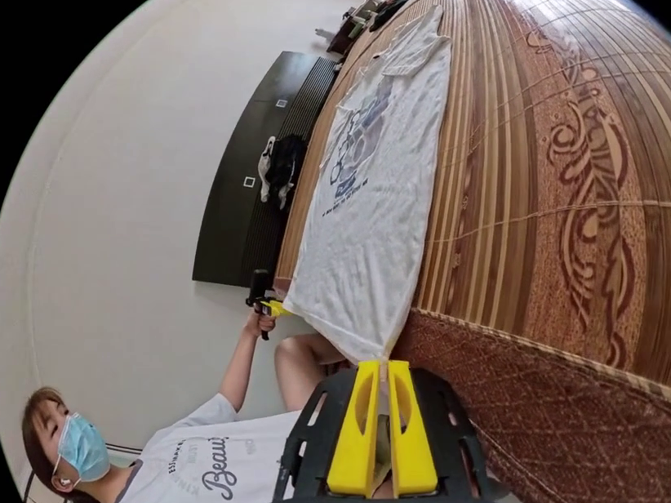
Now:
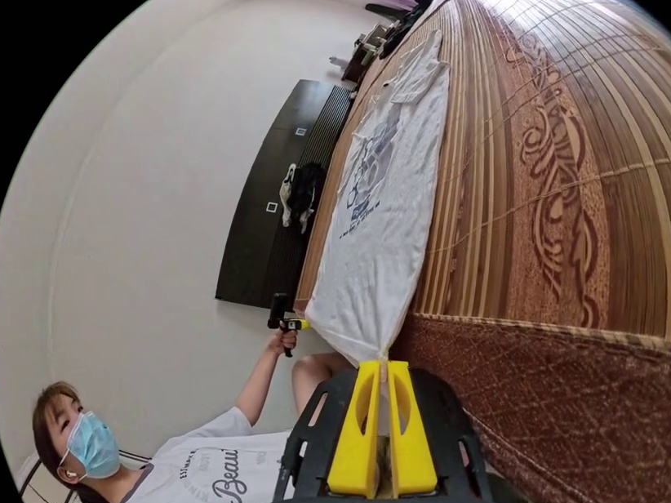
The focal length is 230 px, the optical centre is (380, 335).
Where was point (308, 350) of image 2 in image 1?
[289, 332]
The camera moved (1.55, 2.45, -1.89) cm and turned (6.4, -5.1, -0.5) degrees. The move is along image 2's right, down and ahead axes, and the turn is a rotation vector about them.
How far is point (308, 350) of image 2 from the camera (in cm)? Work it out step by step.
Same point in image 1: (289, 332)
Lens distortion: small
With the camera's turn undone = (289, 332) rotated by (-6.4, 5.1, 0.5) degrees = (312, 357)
Disparity in y = 357 - 350 = 7 px, too small to triangulate
Estimated depth ~ 163.7 cm
